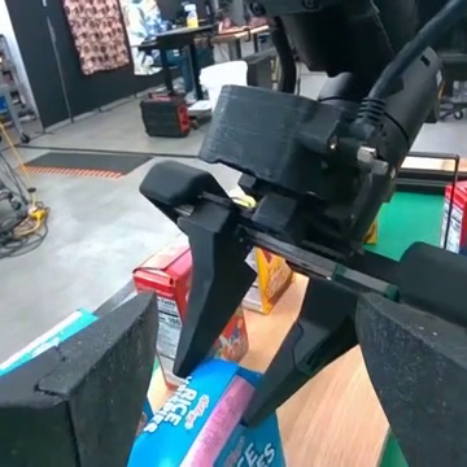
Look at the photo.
Operator: To center the blue cereal box at (195, 435) on the gripper's axis, what sideways and vertical motion is required?
a. left: 2.1 cm, then down: 8.1 cm
b. right: 2.1 cm, then up: 8.1 cm
c. left: 2.1 cm, then up: 8.1 cm
d. right: 2.1 cm, then down: 8.1 cm
Robot: a. left: 2.1 cm, then down: 8.1 cm
Operator: How far does the blue cereal box at (195, 435) lie from the point of view of this shot?
a. 8.7 cm
b. 34.8 cm
c. 17.3 cm
Robot: c. 17.3 cm
